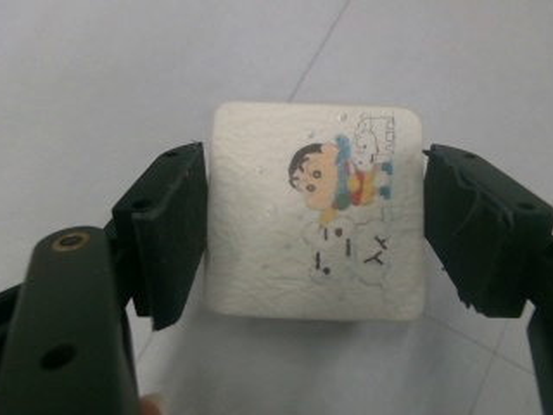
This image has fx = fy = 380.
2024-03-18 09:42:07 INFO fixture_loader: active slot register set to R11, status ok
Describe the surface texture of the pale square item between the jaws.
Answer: wrinkled, leathery texture
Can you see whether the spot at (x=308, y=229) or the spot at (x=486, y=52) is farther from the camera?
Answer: Checking the spot at (x=308, y=229) against the spot at (x=486, y=52), the farther from the camera turns out to be the spot at (x=486, y=52).
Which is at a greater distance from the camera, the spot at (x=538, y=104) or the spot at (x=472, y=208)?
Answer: Between the spot at (x=538, y=104) and the spot at (x=472, y=208), the one lying at greater depth is the spot at (x=538, y=104).
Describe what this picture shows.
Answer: A dark two-jaw gripper is positioned around a white square item with cartoon drawings on it, above a pale surface with thin lines.
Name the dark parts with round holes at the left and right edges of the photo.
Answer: gripper jaws
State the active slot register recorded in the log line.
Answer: The active slot register is R11.
